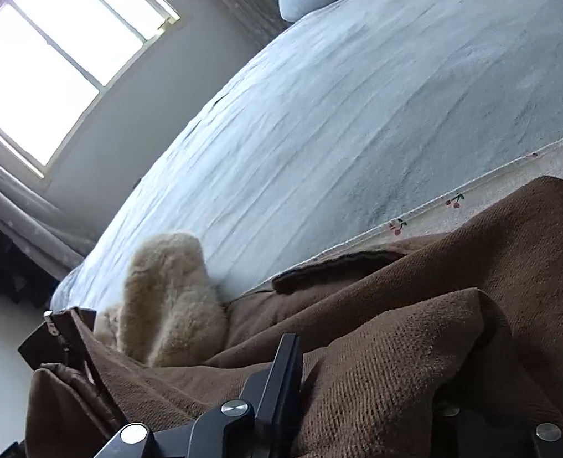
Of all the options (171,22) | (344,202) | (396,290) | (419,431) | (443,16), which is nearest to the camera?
(419,431)

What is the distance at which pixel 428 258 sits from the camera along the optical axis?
126mm

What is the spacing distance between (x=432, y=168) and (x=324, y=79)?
33.2 cm

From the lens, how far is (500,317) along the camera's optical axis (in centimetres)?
8.9

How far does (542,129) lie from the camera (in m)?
0.161

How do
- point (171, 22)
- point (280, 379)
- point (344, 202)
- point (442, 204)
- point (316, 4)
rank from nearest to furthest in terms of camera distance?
point (280, 379), point (442, 204), point (344, 202), point (316, 4), point (171, 22)

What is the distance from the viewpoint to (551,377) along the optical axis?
0.076 m

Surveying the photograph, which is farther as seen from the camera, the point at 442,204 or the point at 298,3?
the point at 298,3

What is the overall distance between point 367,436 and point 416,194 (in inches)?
6.87

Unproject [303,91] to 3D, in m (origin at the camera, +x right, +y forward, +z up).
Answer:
(0.028, 0.505, 0.215)

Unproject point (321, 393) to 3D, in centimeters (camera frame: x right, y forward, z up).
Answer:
(1.0, 8.5, -4.5)

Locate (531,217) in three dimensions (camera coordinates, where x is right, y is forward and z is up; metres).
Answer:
(0.093, 0.103, 0.006)

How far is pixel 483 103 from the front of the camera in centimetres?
21.4

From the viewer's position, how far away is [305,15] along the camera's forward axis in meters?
1.178

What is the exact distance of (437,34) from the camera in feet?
1.126

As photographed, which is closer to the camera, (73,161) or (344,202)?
(344,202)

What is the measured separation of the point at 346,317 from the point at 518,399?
0.266 feet

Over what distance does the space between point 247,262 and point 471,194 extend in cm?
19.1

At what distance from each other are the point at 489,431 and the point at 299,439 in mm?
47

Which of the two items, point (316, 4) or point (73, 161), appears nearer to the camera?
point (316, 4)

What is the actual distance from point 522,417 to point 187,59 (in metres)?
2.339

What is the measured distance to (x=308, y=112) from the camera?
1.407ft

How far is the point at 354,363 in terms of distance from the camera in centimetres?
8.5
